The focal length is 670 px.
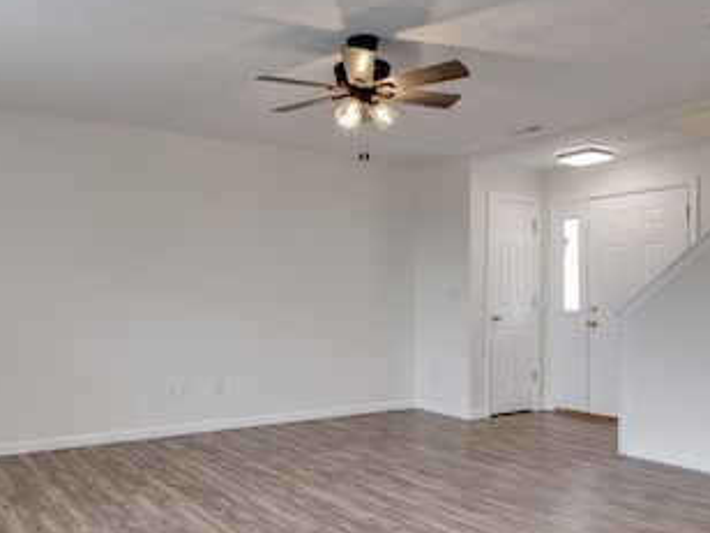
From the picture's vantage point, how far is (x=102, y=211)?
526 cm

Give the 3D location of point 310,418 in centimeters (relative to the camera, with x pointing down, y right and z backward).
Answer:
(149, -46, -644)

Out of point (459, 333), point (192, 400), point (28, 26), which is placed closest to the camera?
point (28, 26)

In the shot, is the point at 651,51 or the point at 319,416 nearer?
the point at 651,51

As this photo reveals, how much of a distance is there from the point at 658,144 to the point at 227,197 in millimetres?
3849

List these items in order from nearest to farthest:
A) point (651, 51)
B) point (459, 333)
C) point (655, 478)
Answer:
point (651, 51), point (655, 478), point (459, 333)

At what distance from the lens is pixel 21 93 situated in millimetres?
4431

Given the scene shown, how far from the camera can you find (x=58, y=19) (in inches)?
129

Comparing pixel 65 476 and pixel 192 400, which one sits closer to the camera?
pixel 65 476

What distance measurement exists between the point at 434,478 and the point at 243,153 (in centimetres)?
329

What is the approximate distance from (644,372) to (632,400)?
0.23 metres

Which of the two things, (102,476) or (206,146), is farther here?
(206,146)

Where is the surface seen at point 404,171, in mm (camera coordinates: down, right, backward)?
(-992, 483, -7288)

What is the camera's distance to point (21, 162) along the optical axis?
4883 millimetres

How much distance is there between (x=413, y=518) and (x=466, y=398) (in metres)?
3.04

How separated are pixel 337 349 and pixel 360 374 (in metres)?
0.40

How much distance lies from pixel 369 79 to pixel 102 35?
1.45 metres

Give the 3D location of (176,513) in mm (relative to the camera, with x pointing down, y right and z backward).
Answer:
(1407, -1027, -3660)

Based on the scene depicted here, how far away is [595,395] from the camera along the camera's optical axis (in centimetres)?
699

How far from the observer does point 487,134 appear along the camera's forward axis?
5877 millimetres

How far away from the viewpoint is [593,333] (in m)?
7.04

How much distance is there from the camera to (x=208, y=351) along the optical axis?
5815mm

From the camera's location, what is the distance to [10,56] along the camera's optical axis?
3.74 m
